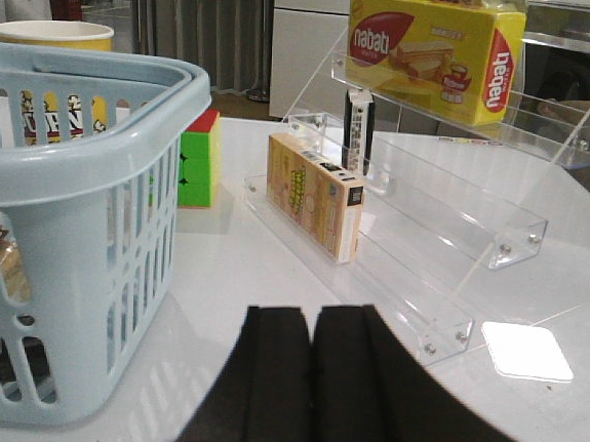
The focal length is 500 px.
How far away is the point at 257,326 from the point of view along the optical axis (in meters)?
0.103

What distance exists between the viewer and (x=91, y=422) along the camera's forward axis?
1.028ft

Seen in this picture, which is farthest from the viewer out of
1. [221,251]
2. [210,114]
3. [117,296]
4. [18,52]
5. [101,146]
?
[210,114]

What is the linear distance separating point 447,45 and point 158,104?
268 mm

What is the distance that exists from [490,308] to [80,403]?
33.1cm

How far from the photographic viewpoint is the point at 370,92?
0.535 meters

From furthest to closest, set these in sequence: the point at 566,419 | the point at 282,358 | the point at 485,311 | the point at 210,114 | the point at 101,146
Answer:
the point at 210,114 > the point at 485,311 > the point at 566,419 > the point at 101,146 > the point at 282,358

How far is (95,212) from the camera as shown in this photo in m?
0.236

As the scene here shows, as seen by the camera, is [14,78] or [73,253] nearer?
[73,253]

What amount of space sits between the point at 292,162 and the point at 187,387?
0.844ft

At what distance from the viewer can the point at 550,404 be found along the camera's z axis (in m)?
0.350

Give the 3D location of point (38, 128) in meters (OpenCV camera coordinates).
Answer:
(-0.202, -0.073, 0.402)

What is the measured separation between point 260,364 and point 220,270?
0.385m

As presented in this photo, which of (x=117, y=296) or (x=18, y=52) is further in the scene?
(x=18, y=52)

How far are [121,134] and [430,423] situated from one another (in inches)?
7.58

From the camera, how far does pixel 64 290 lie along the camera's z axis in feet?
0.817

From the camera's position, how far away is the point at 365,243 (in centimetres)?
53.0

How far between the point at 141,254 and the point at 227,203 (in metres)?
0.275

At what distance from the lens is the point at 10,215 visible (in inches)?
8.43

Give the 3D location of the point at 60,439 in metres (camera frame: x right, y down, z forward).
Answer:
(-0.136, 0.127, 0.301)

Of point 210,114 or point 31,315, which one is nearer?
point 31,315

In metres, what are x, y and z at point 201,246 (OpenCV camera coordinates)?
(-0.093, 0.025, 0.505)

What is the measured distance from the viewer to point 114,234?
10.73 inches
